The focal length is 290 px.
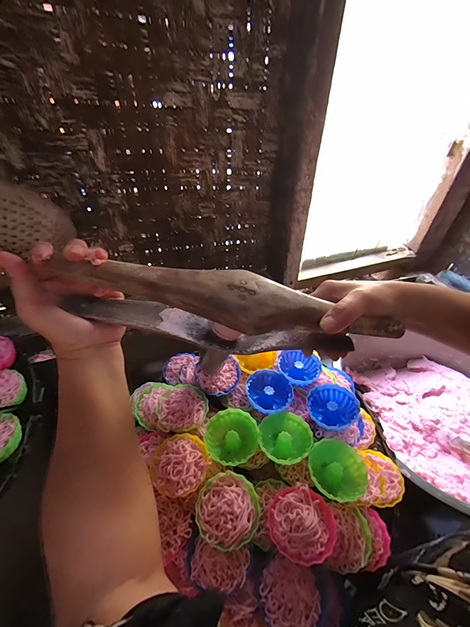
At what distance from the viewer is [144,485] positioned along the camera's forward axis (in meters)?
0.234

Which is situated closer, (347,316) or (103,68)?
(347,316)

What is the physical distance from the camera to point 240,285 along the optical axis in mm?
260

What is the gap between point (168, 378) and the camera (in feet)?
1.426

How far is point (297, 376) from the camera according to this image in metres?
0.417

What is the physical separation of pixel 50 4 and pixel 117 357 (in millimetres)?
470

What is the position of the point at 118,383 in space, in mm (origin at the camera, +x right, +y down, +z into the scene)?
(-111, 66, 274)

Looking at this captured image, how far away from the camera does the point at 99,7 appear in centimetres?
39.4

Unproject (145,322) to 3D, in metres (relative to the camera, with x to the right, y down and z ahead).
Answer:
(-0.087, 0.009, 0.281)

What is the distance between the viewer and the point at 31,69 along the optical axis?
0.407 metres

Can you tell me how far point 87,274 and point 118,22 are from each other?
1.370 feet

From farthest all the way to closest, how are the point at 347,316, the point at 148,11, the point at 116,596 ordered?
the point at 148,11
the point at 347,316
the point at 116,596

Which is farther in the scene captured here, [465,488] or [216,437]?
[465,488]

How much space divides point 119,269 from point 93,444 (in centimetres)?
14.0

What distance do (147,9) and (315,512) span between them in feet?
2.202

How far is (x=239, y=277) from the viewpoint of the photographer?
0.883ft

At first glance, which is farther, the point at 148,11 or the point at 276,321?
the point at 148,11

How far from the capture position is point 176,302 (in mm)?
249

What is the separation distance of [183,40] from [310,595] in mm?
710

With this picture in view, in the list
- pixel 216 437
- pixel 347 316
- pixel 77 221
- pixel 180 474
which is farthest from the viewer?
pixel 77 221

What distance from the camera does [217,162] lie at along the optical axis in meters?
0.581

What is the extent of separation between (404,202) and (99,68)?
0.905m

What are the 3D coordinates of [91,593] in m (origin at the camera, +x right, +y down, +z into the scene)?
(-0.087, 0.171, 0.176)
